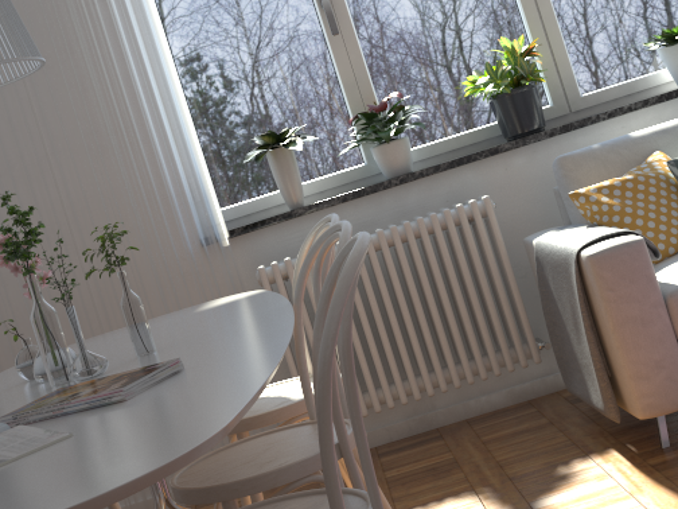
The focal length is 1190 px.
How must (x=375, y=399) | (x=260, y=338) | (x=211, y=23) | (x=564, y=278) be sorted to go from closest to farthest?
(x=260, y=338) → (x=564, y=278) → (x=375, y=399) → (x=211, y=23)

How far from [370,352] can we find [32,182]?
1388 millimetres

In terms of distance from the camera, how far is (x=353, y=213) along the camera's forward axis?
4.49m

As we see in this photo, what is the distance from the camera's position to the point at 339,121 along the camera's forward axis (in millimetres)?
4721

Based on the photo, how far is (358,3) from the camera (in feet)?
15.4

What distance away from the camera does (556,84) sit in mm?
4703

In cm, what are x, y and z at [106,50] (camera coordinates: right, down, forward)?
(-86, -76, 435)

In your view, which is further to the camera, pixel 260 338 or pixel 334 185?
pixel 334 185

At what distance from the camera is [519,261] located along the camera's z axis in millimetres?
4521

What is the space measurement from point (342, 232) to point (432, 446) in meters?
2.03

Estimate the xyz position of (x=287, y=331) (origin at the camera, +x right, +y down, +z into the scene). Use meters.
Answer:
(-0.09, 0.14, 2.17)

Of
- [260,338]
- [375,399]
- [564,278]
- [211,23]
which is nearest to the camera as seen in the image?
[260,338]

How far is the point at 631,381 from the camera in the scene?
11.2ft

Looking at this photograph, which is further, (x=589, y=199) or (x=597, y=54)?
(x=597, y=54)

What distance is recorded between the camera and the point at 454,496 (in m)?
3.62

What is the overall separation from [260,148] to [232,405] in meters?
2.96

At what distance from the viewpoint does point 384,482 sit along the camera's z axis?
399 cm

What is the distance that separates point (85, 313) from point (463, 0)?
1.91 m

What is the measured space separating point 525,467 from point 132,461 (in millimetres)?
2475

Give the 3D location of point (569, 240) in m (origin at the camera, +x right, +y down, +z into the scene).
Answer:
(0.69, -0.04, 3.67)

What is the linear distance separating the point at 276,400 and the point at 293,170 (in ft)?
5.14

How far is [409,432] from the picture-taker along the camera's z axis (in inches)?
178

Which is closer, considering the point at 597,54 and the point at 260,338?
the point at 260,338
